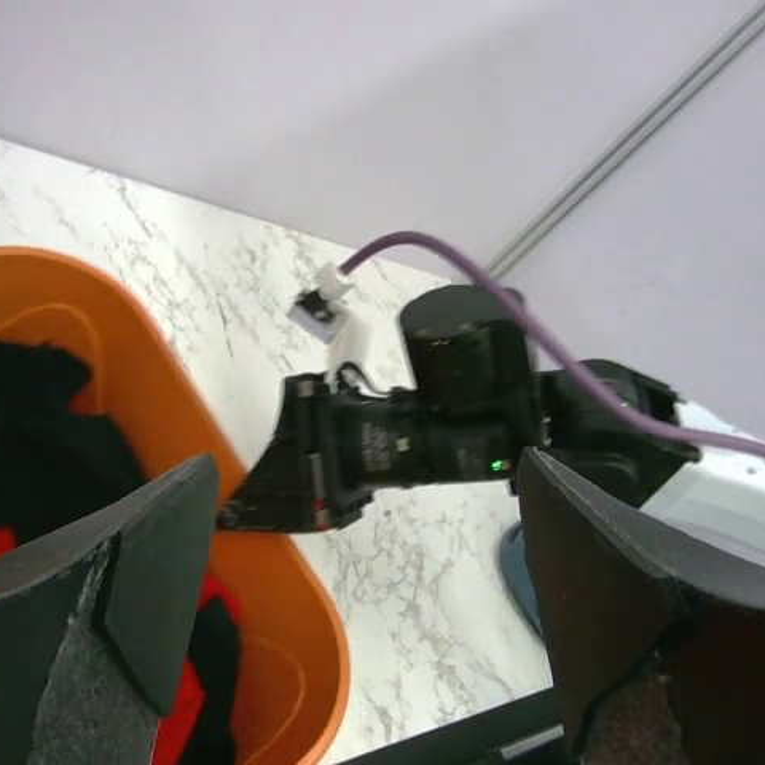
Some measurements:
- The orange basket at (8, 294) on the left side of the tool?
= Yes
- Please estimate how far the orange basket lies ahead of the gripper tips along its pointing axis. Use centimeters. Leave out the unit.
= 23.5
